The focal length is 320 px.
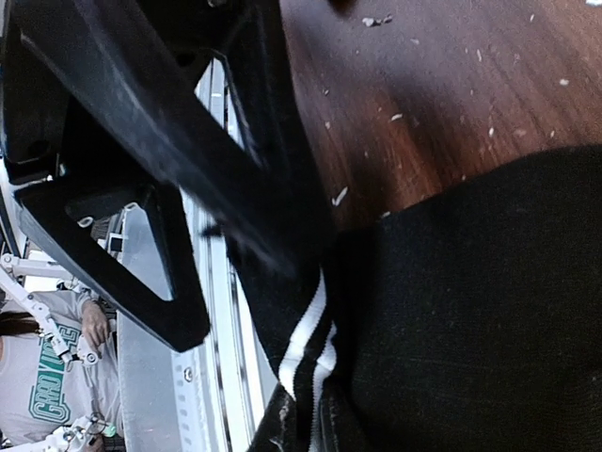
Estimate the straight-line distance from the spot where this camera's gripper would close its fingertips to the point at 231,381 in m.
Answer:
0.074

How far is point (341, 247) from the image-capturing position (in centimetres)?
10.2

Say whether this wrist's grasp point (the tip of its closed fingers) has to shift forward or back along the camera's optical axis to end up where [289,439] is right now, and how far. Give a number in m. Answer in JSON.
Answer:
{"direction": "back", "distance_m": 0.029}

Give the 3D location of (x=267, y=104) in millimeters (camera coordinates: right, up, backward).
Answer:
(-8, 24, -63)

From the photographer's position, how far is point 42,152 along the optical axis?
0.240ft

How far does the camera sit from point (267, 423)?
0.068 m

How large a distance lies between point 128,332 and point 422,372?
1.452 ft

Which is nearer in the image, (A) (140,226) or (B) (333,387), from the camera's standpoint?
(B) (333,387)

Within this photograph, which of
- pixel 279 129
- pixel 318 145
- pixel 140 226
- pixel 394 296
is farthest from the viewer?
pixel 140 226

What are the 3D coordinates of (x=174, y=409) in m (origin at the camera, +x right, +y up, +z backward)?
(-0.102, -0.145, -0.206)

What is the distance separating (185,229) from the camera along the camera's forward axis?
0.358 ft

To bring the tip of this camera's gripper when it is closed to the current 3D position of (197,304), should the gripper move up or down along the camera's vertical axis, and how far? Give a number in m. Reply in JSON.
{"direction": "up", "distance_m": 0.029}

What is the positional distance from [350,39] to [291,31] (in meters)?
0.062

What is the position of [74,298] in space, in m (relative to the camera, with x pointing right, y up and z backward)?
(-0.677, -0.221, -0.752)

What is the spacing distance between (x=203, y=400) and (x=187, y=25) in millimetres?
189

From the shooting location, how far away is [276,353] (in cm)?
8.5

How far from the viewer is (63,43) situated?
0.119 feet

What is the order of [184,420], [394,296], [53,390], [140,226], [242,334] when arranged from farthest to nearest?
[53,390] > [140,226] > [184,420] > [242,334] > [394,296]

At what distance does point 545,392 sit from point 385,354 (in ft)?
0.140

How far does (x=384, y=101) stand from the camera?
0.099 metres

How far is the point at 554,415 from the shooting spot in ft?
0.141

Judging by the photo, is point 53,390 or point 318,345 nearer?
point 318,345

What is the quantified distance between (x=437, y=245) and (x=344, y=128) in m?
0.059

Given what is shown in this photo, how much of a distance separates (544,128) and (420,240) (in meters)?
0.042

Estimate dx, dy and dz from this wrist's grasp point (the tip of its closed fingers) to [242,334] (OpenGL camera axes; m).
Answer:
(-0.032, 0.001, -0.055)

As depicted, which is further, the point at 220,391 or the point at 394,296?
the point at 220,391

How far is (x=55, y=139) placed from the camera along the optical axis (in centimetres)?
7.4
